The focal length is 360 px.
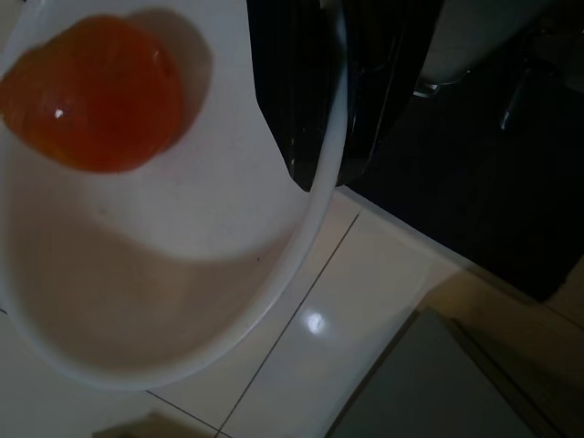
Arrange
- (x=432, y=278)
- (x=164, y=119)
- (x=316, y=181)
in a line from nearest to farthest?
1. (x=316, y=181)
2. (x=164, y=119)
3. (x=432, y=278)

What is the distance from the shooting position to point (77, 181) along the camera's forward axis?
0.147 m

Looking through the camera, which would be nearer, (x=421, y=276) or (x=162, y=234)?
(x=162, y=234)

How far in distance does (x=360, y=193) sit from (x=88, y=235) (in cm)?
50.0

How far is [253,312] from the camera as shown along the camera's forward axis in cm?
8.2

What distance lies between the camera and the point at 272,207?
4.55 inches

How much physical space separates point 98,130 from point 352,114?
0.086 m

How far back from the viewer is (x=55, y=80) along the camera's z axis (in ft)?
0.351

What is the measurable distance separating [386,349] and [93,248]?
1.995 feet

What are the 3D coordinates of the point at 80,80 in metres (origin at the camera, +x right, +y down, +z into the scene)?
(-0.064, -0.044, 0.109)

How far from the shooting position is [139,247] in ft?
0.475

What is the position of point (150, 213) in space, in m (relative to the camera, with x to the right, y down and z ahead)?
(-0.057, -0.004, 0.147)

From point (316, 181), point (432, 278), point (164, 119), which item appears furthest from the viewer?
point (432, 278)

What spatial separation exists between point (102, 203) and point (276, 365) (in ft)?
1.967

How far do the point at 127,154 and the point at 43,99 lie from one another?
0.089 ft

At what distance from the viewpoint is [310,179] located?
0.085 m

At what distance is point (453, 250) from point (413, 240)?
7.2cm

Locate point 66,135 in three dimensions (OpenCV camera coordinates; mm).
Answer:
(-70, -28, 112)

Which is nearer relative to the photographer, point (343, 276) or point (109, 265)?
point (109, 265)

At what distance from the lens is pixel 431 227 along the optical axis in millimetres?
607

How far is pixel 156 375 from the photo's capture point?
0.296 feet

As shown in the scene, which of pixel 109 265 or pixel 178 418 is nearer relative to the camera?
pixel 109 265

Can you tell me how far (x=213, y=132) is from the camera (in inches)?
5.35
